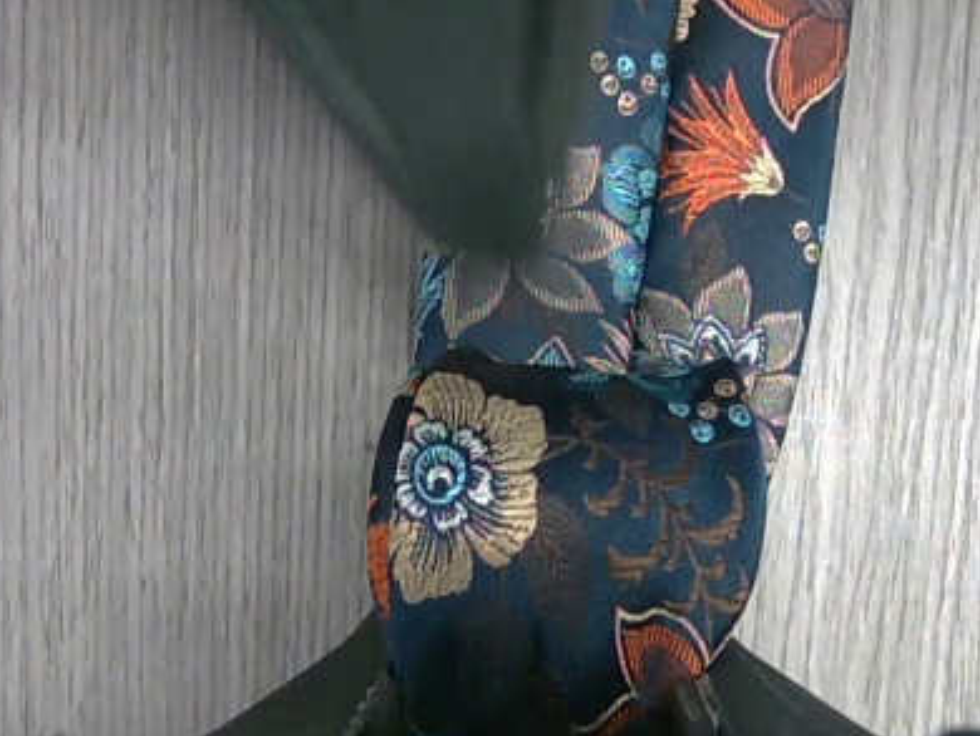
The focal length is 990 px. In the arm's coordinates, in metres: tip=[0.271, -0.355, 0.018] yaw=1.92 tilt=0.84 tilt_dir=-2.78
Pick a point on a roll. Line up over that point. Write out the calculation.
Roll: at (556, 586)
Spot straight below the gripper: (548, 585)
Error right in the picture ≈ 0.002 m
Error up in the picture ≈ 0.008 m
Picture right, in the arm's axes = (cos(yaw), sin(yaw)) = (cos(1.92), sin(1.92)) = (-0.342, 0.940)
Picture up, in the arm's axes = (-sin(yaw), cos(yaw)) = (-0.940, -0.342)
Move = error right × picture right + error up × picture up = 0.002 × (-0.342, 0.940) + 0.008 × (-0.940, -0.342) = (-0.008, -0.001) m
New position = tip + move = (0.271, -0.355) + (-0.008, -0.001) = (0.263, -0.356) m
Length of the move = √((-0.008)² + (-0.001)²) = 0.008 m
Already lined up (within 0.02 m)? 0.008 < 0.02, so yes
